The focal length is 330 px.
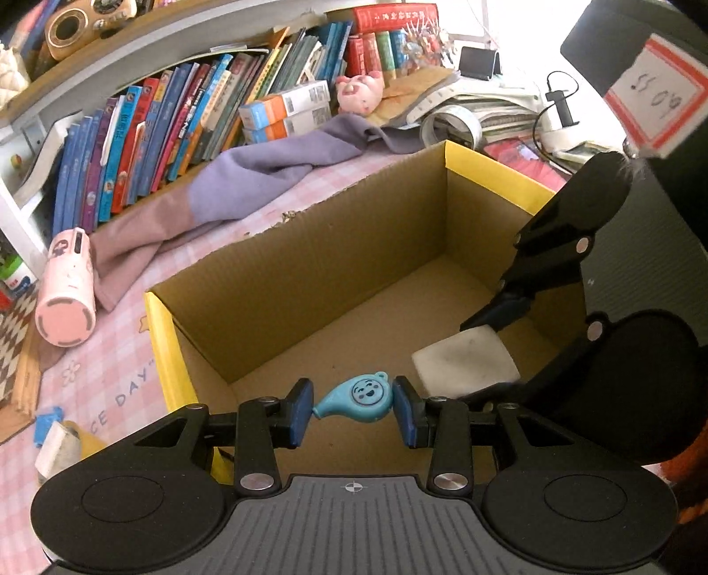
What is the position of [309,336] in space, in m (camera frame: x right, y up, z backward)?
(-0.040, -0.027, -0.277)

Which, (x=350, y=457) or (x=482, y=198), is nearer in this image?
(x=350, y=457)

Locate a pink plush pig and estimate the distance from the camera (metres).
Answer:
[359, 93], 0.457 metres

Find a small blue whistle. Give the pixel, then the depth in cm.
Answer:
(359,397), 14.6 cm

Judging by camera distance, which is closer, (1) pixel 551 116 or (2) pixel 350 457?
(2) pixel 350 457

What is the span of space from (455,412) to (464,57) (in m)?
0.688

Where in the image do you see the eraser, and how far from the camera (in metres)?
[465, 363], 0.178 metres

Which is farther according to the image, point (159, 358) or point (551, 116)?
point (551, 116)

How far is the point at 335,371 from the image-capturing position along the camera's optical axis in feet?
0.833

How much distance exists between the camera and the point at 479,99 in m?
0.417

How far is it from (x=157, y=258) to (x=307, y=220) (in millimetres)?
314

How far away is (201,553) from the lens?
38 millimetres

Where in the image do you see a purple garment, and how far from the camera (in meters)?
[247,177], 0.419 meters

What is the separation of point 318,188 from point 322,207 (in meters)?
0.256

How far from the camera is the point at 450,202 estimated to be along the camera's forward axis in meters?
0.269

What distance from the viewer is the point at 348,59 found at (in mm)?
501

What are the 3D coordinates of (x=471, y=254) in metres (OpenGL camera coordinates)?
(0.104, 0.046, -0.284)

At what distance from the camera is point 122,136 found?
1.242 feet

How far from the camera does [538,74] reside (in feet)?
1.503

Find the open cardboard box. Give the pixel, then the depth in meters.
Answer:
[309,266], 0.229 meters

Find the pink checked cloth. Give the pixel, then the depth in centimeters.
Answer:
(110, 376), 28.1 centimeters

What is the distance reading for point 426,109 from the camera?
17.26 inches

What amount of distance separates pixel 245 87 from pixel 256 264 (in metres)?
0.436
